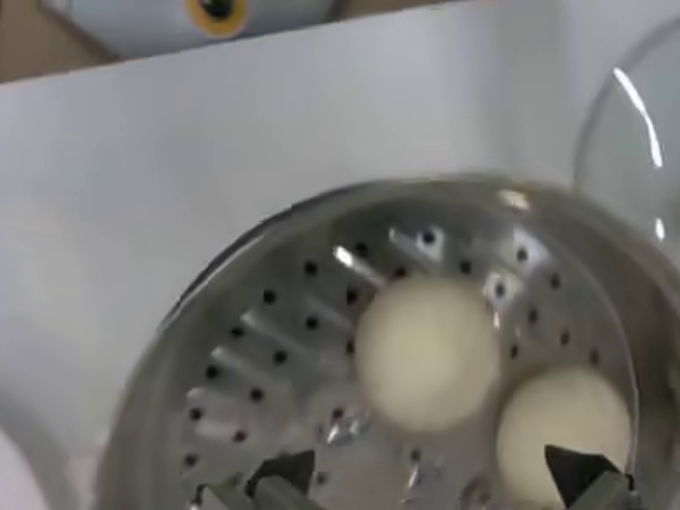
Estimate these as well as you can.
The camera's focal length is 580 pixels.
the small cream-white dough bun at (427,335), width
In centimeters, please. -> 7.1
